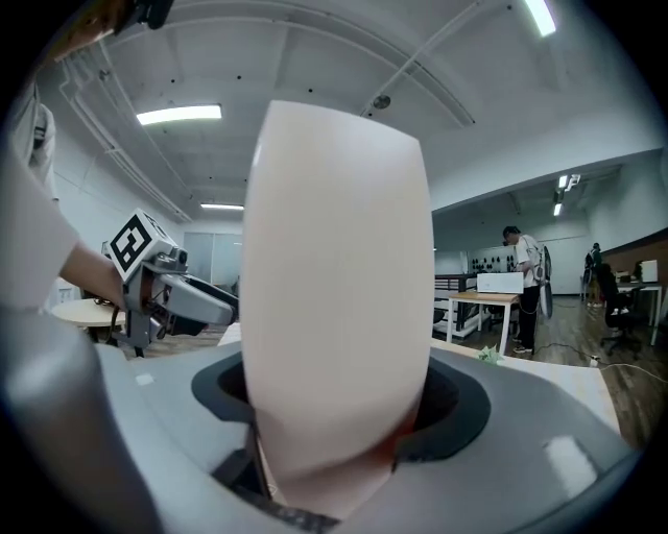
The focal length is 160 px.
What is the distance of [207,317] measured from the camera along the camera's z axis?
129mm

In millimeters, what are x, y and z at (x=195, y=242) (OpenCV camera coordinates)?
(-4592, -742, 4089)

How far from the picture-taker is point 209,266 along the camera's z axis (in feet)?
13.907

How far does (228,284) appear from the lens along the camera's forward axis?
4452mm

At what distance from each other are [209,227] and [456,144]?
21.915 feet

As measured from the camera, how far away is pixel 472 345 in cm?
162.1

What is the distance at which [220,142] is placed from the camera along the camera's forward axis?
2.310 meters

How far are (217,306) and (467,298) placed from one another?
215.8cm

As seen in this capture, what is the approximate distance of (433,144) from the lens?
2.185m

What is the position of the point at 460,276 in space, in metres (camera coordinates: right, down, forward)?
(1.960, 0.184, 2.135)

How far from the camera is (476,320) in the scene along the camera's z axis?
2237mm

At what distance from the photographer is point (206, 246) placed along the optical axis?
13.900ft

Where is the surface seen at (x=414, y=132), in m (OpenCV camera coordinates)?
(1.416, -2.423, 2.210)

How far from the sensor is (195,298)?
0.121 metres
